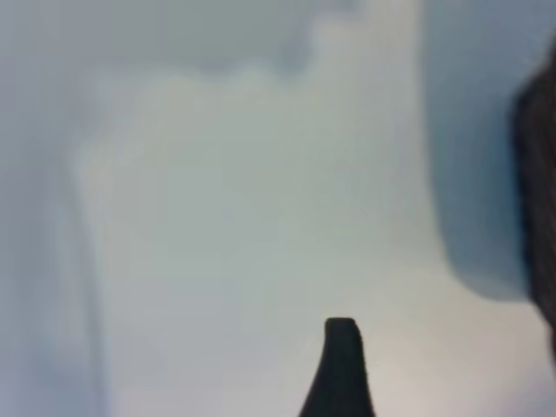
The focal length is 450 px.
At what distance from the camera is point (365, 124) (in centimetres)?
23.6

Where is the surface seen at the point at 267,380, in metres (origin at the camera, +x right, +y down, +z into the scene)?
(-0.010, 0.108, 0.266)

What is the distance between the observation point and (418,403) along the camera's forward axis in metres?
0.28

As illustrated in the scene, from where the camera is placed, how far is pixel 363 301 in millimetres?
262

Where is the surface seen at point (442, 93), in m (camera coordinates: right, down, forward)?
(0.085, -0.055, 0.241)

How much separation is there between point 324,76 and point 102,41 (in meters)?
0.11

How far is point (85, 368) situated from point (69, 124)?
5.32 inches

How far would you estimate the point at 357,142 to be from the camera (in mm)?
238

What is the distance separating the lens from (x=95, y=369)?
25.4cm

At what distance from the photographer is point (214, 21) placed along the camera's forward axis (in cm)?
22.1

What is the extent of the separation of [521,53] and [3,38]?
0.862ft

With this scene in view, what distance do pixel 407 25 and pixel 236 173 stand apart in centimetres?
11.6

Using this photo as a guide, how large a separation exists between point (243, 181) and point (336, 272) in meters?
0.07

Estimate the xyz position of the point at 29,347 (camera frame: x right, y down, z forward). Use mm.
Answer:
(-138, 82, 247)

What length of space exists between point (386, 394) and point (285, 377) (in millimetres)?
63

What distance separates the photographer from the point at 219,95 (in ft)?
0.75

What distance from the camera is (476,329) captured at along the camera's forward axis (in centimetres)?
27.4

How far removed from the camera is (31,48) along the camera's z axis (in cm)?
22.0
